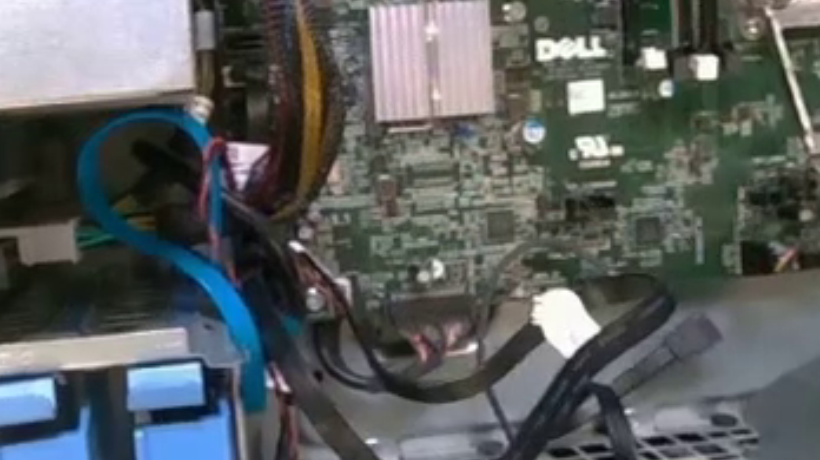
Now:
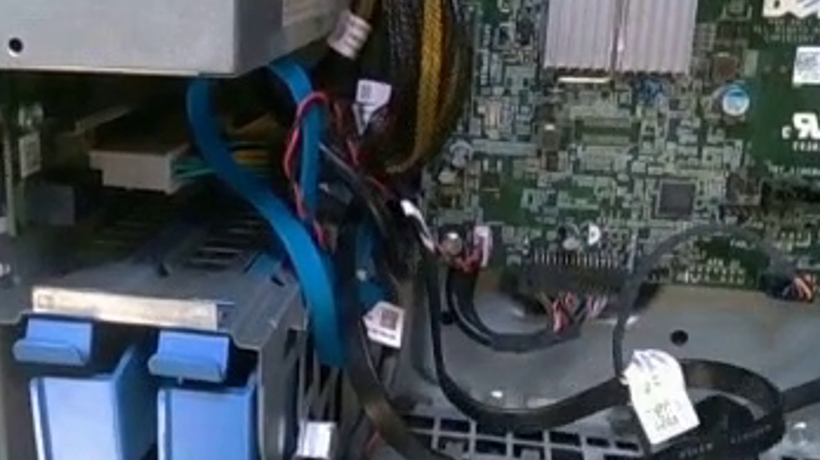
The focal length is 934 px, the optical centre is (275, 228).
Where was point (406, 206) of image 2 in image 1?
[295, 246]
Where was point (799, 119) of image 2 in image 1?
[581, 142]
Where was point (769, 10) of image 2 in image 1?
[542, 55]
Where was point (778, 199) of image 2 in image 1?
[581, 210]
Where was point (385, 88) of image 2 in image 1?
[251, 147]
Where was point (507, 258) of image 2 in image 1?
[367, 304]
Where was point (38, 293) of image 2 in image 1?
out of view
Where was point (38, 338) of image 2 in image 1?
out of view
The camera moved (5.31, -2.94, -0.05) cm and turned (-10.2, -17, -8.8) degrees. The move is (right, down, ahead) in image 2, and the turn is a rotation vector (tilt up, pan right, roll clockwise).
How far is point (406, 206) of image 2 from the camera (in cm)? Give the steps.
Match in image 1: (295, 246)
Lens distortion: small
Corrected for the turn = (295, 246) rotated by (10.2, 17, 8.8) degrees = (594, 100)
Disparity in x = 594 − 406 = 188 px
Pixels from centre = 594 − 275 = 319 px
Depth = (focal length × move right − pixels from centre × move ahead) ÷ disparity = (934 × 5.31 − 319 × (-0.05)) ÷ 188 = (4959.54 − (-15.95)) ÷ 188 = 4975.49 ÷ 188 = 26.5 cm
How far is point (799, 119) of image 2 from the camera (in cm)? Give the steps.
Match in image 1: (581, 142)
Lens distortion: small
Corrected for the turn = (581, 142) rotated by (10.2, 17, 8.8) degrees = (975, 22)
Disparity in x = 975 − 799 = 176 px
Pixels from centre = 975 − 275 = 700 px
Depth = (focal length × move right − pixels from centre × move ahead) ÷ disparity = (934 × 5.31 − 700 × (-0.05)) ÷ 176 = (4959.54 − (-35)) ÷ 176 = 4994.54 ÷ 176 = 28.4 cm
